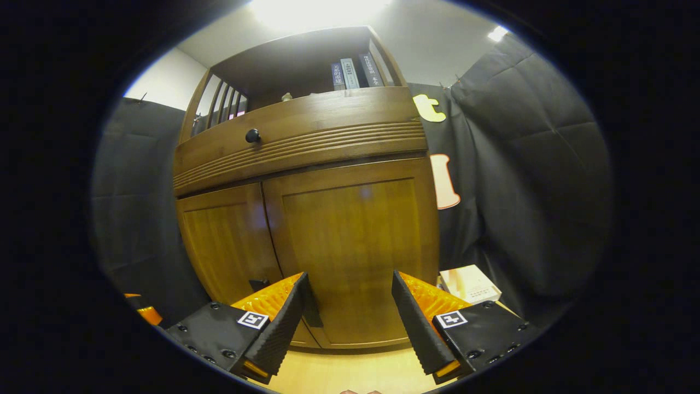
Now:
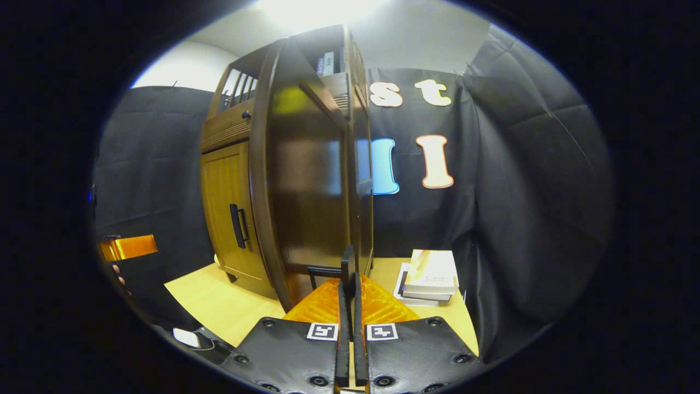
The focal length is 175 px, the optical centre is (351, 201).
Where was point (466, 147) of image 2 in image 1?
[463, 162]
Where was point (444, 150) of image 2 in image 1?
[448, 168]
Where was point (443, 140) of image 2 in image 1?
[445, 158]
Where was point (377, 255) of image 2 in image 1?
hidden
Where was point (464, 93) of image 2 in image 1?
[453, 107]
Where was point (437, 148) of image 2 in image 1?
[441, 167]
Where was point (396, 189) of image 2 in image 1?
hidden
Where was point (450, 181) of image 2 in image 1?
[458, 199]
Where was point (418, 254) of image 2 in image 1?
[447, 275]
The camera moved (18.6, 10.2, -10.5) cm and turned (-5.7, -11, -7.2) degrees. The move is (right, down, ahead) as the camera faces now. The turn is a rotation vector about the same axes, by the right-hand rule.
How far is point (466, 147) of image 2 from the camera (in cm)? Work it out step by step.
Match in image 1: (463, 162)
Lens distortion: too large to triangulate
Depth by eye ≈ 75.8 cm
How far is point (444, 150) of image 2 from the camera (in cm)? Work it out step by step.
Match in image 1: (448, 168)
Lens distortion: too large to triangulate
Depth by eye ≈ 79.2 cm
